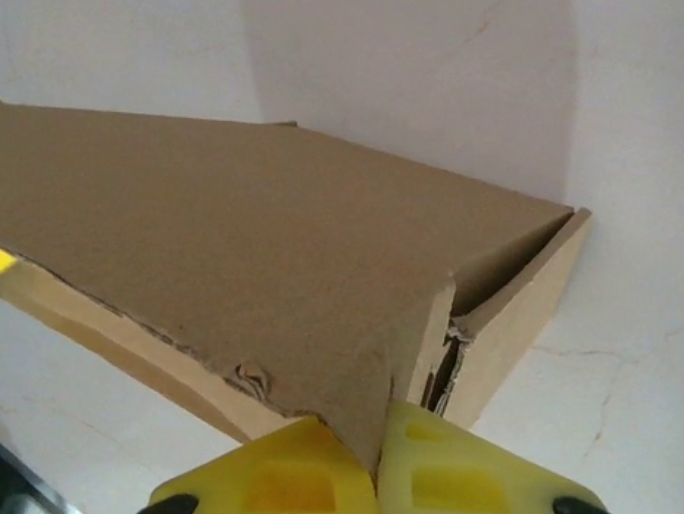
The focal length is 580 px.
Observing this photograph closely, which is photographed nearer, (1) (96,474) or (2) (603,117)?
(2) (603,117)

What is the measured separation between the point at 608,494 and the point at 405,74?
0.686 ft

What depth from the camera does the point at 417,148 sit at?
0.279 metres

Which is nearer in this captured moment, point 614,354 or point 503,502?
point 503,502

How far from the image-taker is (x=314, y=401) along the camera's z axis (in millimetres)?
73

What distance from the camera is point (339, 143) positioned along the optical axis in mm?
285

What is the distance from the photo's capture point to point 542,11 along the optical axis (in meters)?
0.252

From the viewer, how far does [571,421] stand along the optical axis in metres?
0.244

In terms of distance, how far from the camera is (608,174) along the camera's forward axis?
0.238 metres

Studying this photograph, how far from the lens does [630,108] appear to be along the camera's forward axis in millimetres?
234

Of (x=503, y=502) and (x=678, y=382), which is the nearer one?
(x=503, y=502)

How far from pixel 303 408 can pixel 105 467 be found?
0.353 m

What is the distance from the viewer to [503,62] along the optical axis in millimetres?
260

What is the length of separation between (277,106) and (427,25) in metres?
0.093

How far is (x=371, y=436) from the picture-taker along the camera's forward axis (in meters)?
0.078

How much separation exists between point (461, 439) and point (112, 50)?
38.3 cm

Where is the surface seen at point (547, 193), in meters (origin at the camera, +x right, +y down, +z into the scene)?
(0.091, -0.028, 0.250)

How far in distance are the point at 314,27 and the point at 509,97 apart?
0.117m

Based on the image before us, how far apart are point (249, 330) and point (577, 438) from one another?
8.03 inches

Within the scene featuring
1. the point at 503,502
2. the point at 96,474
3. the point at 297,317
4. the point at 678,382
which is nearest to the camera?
the point at 503,502

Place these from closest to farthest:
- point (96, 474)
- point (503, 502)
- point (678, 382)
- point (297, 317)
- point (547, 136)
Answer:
point (503, 502)
point (297, 317)
point (678, 382)
point (547, 136)
point (96, 474)

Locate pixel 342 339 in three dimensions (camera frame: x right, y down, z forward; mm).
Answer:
(0, 12, 88)

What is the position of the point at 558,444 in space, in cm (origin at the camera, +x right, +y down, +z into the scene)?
(9.3, 8.0, 24.6)
